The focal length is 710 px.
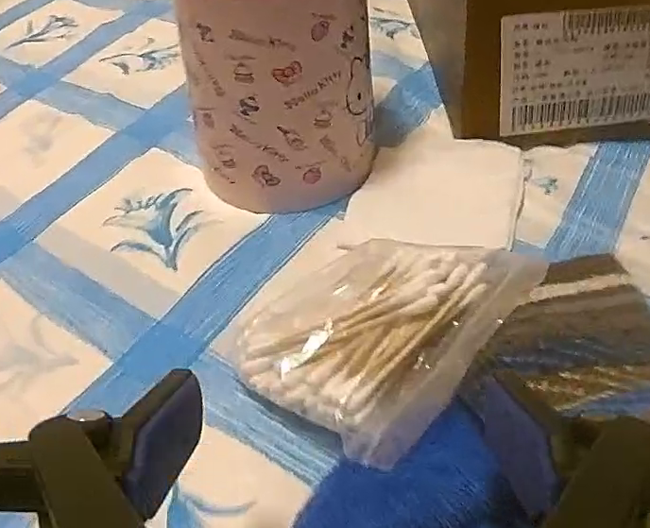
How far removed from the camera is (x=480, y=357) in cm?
21.8

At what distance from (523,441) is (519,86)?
234 mm

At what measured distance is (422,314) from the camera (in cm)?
23.0

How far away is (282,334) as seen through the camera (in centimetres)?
24.2

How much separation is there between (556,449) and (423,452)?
0.097 m

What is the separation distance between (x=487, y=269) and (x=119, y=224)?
6.91 inches

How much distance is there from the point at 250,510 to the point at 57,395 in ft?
0.300

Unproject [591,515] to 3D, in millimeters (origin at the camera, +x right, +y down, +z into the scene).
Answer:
(31, 30, 74)

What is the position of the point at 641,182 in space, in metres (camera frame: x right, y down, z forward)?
(0.152, -0.037, 0.314)

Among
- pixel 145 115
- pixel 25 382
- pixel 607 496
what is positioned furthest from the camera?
pixel 145 115

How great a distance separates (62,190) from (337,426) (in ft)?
0.690

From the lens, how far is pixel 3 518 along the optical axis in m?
0.211

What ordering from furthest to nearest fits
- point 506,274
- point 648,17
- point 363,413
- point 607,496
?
1. point 648,17
2. point 506,274
3. point 363,413
4. point 607,496

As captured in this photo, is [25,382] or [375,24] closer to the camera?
[25,382]

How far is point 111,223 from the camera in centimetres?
32.6

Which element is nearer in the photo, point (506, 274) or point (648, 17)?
point (506, 274)

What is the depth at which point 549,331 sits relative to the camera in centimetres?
22.2

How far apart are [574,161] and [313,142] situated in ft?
0.424

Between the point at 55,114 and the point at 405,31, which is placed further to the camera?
the point at 405,31

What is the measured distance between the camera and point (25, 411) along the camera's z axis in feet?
0.824

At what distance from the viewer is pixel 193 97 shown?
304 mm

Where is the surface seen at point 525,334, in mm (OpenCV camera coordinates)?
(64, 23, 221)

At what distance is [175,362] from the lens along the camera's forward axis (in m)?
0.266
